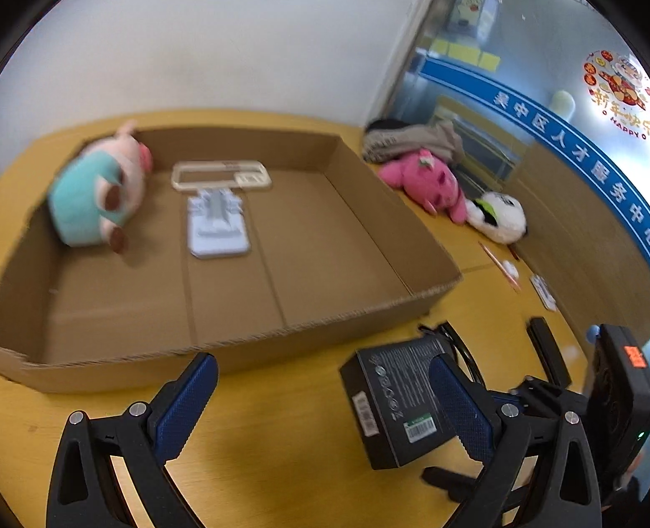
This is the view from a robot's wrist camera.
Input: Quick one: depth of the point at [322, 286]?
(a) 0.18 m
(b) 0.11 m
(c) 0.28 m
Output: (c) 0.28 m
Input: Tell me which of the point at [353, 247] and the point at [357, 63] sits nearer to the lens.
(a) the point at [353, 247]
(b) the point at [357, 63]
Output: (a) the point at [353, 247]
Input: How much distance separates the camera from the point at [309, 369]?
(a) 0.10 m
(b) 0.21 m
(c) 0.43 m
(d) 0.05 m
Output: (b) 0.21 m
